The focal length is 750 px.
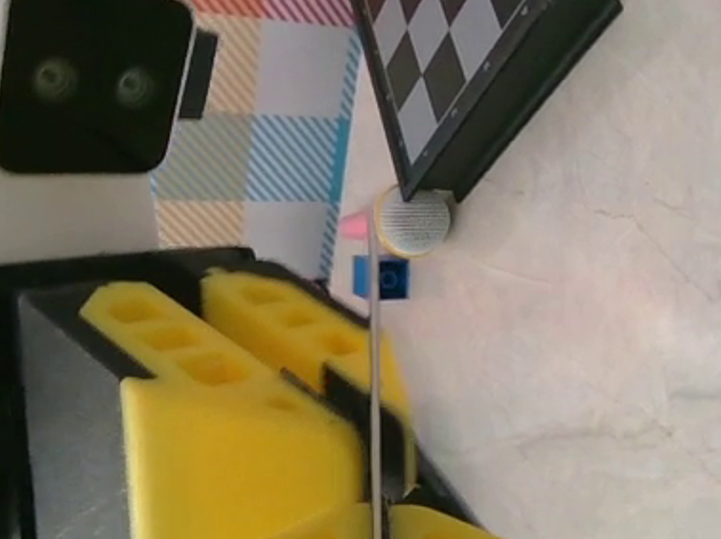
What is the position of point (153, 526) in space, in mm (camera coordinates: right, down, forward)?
(-32, 40, 116)

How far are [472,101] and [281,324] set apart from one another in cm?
29.2

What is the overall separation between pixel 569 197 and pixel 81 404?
32.4cm

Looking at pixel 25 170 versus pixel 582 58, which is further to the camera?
pixel 582 58

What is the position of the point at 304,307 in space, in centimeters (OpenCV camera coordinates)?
(-1.2, 0.8, 16.0)

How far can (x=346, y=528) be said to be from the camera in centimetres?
8.3

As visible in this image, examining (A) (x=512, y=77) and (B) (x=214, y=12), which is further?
(B) (x=214, y=12)

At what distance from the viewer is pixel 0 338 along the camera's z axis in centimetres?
15.2

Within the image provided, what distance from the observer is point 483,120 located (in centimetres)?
42.9

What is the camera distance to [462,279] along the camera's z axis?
50.6 cm

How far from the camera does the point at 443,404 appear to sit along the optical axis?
537 mm

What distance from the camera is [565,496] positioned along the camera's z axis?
1.351 feet

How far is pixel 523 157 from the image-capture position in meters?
0.439

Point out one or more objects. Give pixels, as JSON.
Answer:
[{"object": "card", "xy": [376, 379]}]

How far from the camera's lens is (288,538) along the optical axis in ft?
0.264

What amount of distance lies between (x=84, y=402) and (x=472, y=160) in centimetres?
37.2

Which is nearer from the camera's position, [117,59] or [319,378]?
[319,378]

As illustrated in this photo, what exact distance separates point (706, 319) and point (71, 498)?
0.901 feet
